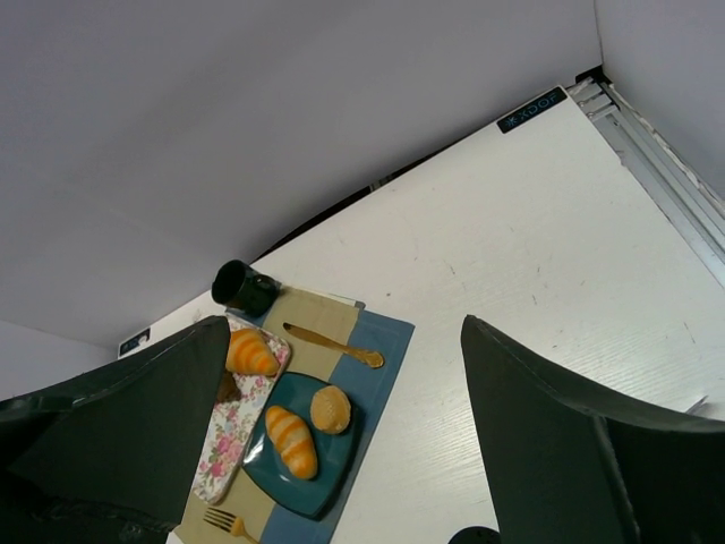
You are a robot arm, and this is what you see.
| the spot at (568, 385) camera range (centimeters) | 8.9 |
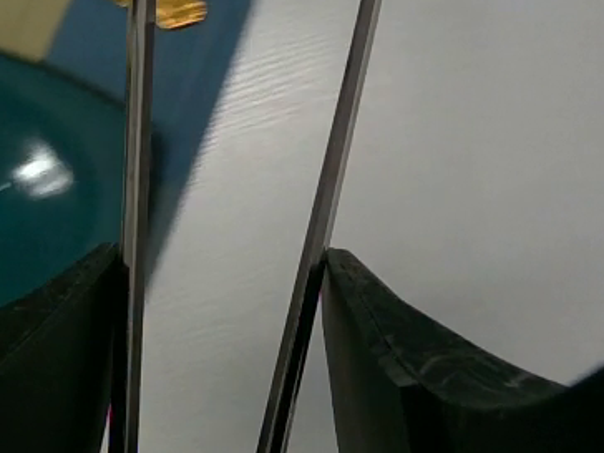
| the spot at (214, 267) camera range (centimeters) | 39.0 |
